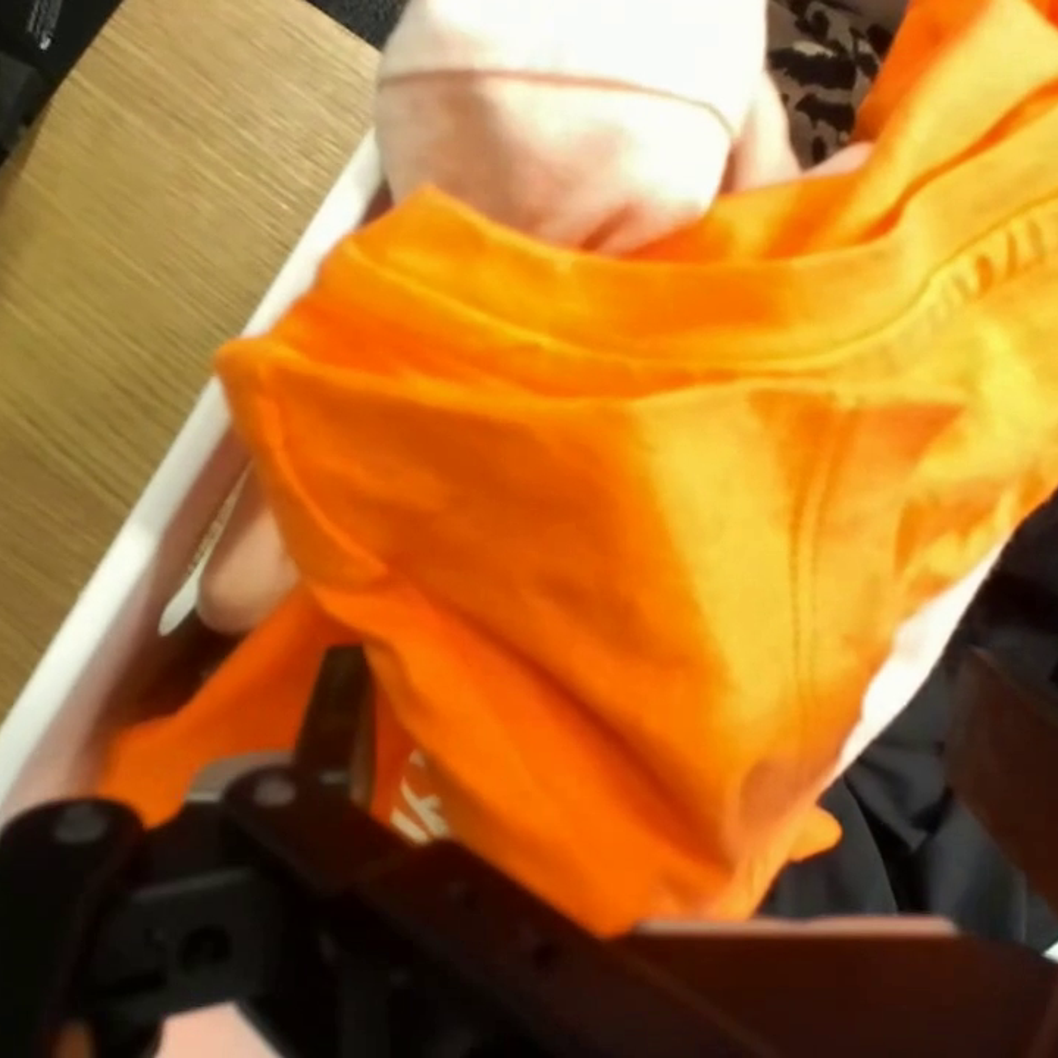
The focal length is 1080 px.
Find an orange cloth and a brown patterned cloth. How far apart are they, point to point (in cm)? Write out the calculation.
Orange cloth: pixel (639, 472), depth ≈ 11.6 cm
Brown patterned cloth: pixel (829, 46), depth ≈ 21.9 cm
Difference across the image ≈ 10.8 cm
Depth difference = 21.9 − 11.6 = 10.3 cm
Distance = √(difference across the image² + depth difference²) = √(10.8² + 10.3²) = 14.9 cm
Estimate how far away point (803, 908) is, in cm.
26.4
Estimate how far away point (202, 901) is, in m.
0.111
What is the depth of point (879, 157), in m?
0.135
